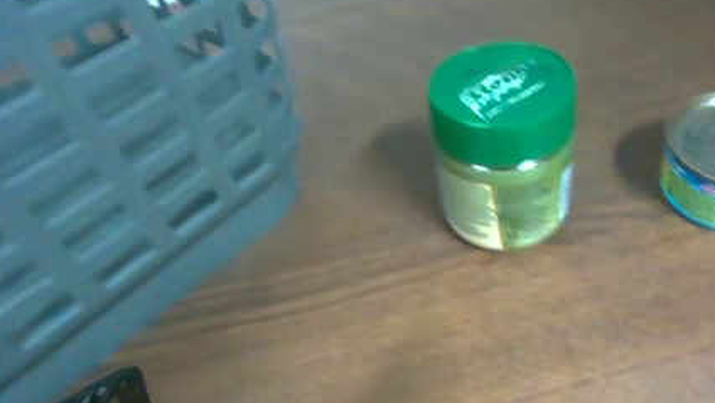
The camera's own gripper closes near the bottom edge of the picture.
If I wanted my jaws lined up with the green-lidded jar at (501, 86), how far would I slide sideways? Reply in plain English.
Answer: The left/right gap between the gripper fingers and the green-lidded jar at (501, 86) measures 0.027m right.
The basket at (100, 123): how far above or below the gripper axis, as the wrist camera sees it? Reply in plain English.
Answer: In the gripper's own frame, the basket at (100, 123)'s up/down displacement from the approach line is 0.009m up.
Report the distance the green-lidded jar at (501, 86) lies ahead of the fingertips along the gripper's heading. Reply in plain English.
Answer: Measured along the approach axis, the fingertips are short of the green-lidded jar at (501, 86) by 0.168m.
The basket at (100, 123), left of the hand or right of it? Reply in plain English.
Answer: Measured against the claw, the basket at (100, 123) lies left.
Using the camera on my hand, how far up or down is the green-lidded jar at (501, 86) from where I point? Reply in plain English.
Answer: Measured in the wrist cam image, the green-lidded jar at (501, 86)'s vertical distance from the end effector's aim line is 0.014m up.
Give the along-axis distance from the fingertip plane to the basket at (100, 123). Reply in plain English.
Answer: The approach depth from the fingertips to the basket at (100, 123) is about 0.130m.
